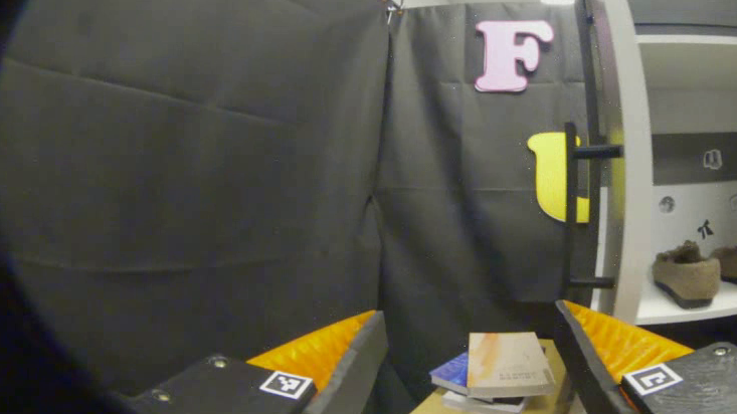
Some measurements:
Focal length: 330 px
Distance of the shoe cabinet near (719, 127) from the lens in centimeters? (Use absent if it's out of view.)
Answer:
34.5 centimeters.
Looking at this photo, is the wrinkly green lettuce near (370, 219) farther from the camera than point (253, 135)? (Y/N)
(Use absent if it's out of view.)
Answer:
absent
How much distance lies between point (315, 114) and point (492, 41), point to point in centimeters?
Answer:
73.6 centimeters.
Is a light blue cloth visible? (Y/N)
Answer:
N.
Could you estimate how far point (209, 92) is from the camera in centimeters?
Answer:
63.3 centimeters.
